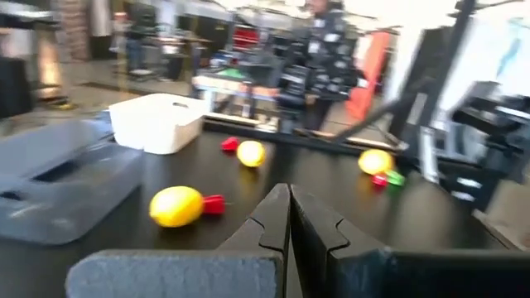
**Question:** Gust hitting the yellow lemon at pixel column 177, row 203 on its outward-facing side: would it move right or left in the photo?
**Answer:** Right

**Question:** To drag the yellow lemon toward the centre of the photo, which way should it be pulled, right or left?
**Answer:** Right

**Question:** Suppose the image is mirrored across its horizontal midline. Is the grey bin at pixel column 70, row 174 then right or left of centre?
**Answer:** Left

